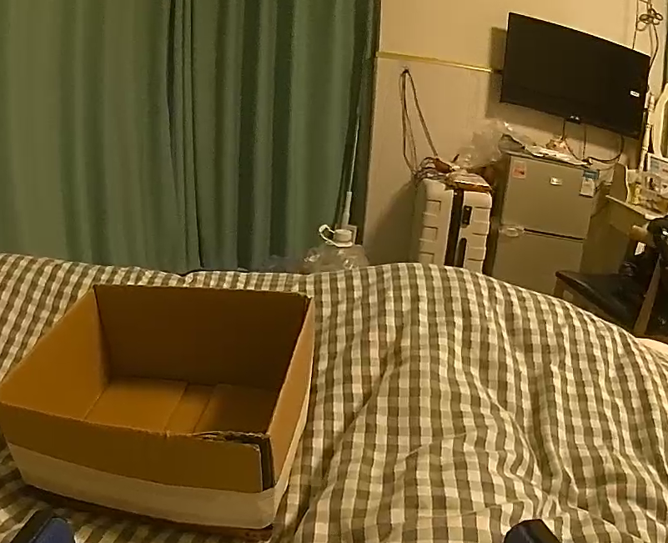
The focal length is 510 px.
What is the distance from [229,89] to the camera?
7.473 ft

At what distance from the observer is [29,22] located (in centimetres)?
112.0

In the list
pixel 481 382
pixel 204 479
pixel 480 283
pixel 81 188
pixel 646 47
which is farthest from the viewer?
pixel 646 47

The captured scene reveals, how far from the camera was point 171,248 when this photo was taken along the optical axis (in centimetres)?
236.6

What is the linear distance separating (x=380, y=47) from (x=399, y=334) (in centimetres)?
201.1

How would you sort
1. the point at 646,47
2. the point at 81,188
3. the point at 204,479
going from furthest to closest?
the point at 646,47, the point at 81,188, the point at 204,479

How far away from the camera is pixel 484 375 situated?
471 mm

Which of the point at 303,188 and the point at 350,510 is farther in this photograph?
the point at 303,188

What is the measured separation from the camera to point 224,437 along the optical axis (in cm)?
29.3

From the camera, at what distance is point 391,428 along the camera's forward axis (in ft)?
1.348

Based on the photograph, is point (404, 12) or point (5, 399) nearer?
point (5, 399)

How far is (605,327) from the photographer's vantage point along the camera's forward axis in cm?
53.5

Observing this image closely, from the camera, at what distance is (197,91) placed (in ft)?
7.470

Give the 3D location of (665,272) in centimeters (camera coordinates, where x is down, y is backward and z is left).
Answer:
(-4.5, -127.4, -96.1)

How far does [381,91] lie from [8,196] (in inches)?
64.46

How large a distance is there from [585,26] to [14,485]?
8.607 ft

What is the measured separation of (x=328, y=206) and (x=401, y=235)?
1.214ft

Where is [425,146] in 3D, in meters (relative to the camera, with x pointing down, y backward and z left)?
(-0.581, -2.296, -0.420)

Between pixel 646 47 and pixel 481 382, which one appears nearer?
pixel 481 382

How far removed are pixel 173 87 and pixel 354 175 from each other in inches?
36.86

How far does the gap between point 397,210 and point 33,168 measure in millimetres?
1602

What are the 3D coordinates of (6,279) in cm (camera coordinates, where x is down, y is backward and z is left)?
(-0.6, -52.8, 38.8)

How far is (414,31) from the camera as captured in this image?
2157 mm
